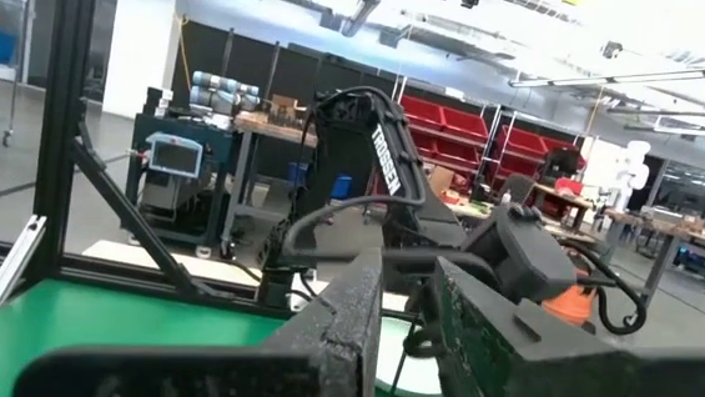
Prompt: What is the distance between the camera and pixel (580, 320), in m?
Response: It's 2.68 m away.

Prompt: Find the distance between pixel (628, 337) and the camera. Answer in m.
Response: Roughly 2.86 m from the viewpoint.

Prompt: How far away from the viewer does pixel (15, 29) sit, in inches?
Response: That's 134 in.

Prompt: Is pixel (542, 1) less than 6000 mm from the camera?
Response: yes

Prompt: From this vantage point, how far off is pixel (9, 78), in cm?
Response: Approximately 343 cm.

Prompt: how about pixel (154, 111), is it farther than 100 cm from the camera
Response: yes

